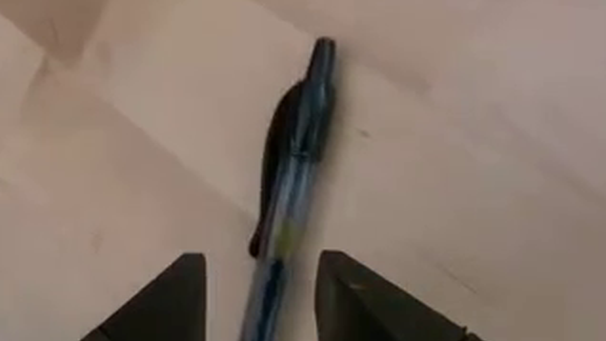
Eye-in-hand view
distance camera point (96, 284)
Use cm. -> I'd estimate 18.3 cm.
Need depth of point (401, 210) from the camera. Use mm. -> Approximately 148 mm.
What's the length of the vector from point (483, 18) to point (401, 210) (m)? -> Approximately 0.047 m.
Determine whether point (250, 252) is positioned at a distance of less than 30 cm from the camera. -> Yes
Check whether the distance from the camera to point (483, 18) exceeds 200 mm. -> No
